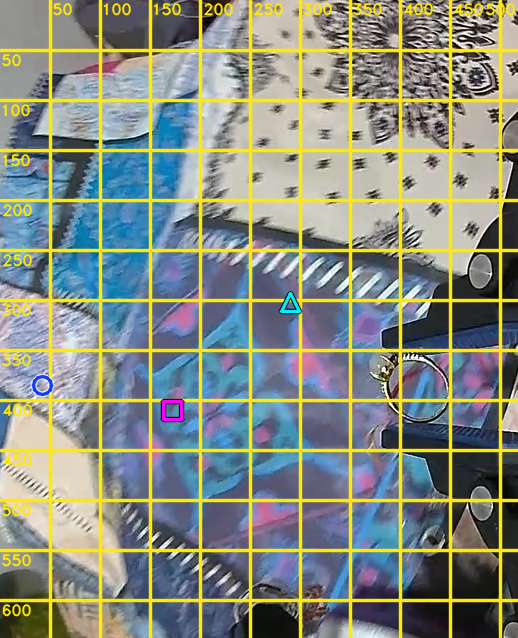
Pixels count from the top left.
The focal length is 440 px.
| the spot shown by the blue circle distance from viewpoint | 22.7 inches |
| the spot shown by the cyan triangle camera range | 8.9 inches |
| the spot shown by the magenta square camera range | 10.5 inches |
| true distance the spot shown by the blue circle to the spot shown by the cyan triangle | 19.3 inches |
